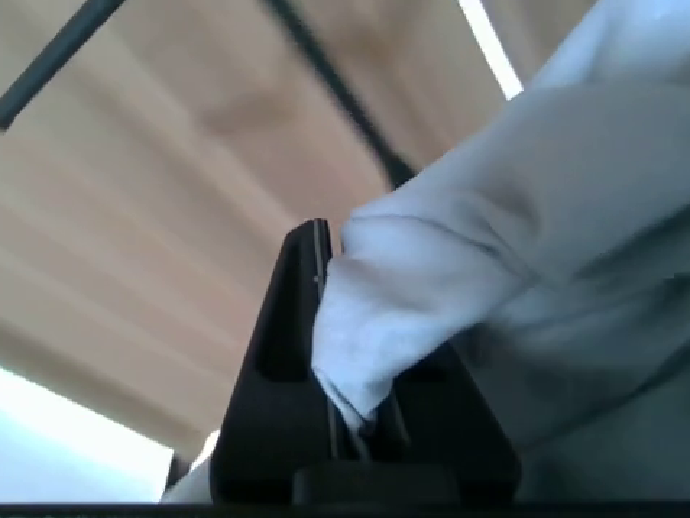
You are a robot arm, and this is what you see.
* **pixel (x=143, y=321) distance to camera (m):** 1.112
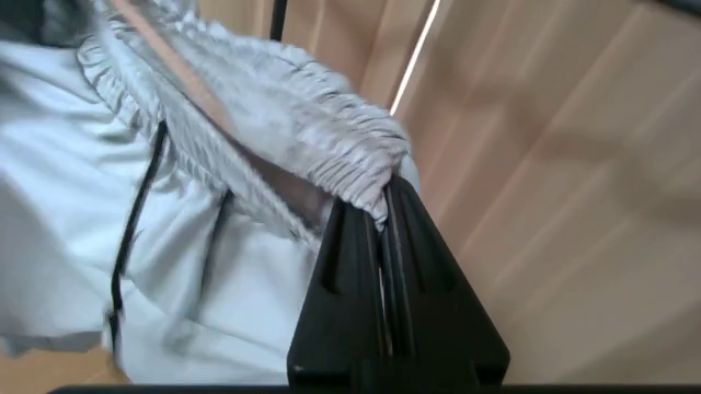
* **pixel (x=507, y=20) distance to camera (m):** 0.581
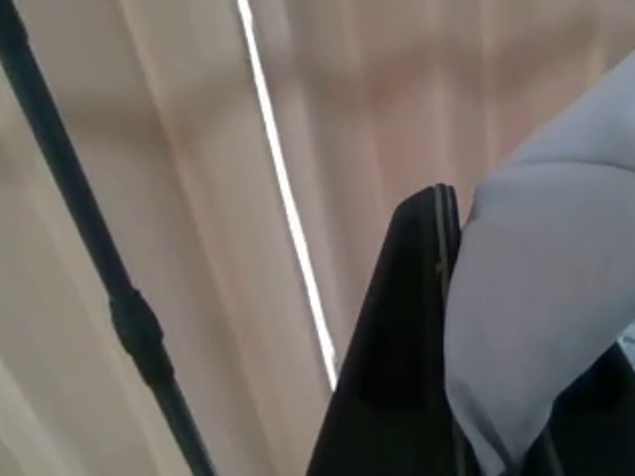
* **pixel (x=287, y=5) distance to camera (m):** 0.711
